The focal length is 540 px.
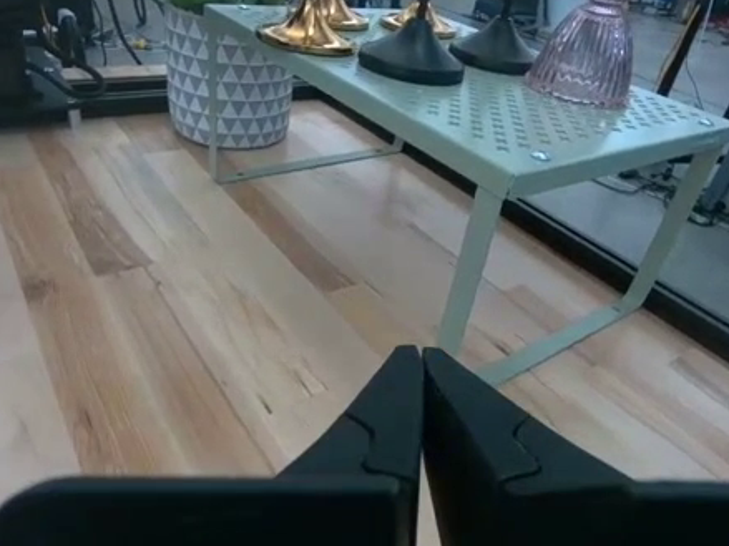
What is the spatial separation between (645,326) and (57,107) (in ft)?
1.902

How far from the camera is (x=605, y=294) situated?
441mm

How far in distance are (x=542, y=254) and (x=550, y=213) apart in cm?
5.2

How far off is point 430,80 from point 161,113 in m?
0.412

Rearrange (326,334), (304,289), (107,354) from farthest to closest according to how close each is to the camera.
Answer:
(304,289), (326,334), (107,354)

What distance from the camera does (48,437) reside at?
26.4 centimetres

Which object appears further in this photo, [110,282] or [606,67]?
[110,282]

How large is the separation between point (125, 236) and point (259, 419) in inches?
8.06

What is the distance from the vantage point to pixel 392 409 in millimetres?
75

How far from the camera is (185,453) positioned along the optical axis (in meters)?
0.267

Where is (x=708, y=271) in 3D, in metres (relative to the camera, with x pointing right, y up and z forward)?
(1.391, 0.006, 2.158)

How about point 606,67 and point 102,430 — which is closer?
point 102,430

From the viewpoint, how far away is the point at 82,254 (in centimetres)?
38.7

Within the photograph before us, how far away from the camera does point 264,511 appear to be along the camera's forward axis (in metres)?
0.035

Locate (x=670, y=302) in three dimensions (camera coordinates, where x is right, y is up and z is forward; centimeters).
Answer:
(24.0, -2.4, 41.9)

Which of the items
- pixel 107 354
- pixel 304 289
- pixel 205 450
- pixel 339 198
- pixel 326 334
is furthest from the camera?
pixel 339 198

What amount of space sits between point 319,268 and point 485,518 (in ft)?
1.172

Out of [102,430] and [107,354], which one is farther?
[107,354]

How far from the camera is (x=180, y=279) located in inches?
14.95

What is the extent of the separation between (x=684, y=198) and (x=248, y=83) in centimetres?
39.5

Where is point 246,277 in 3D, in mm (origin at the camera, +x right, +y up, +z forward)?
(-85, -4, 392)

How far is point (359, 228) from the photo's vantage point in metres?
0.471

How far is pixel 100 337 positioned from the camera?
1.059 ft
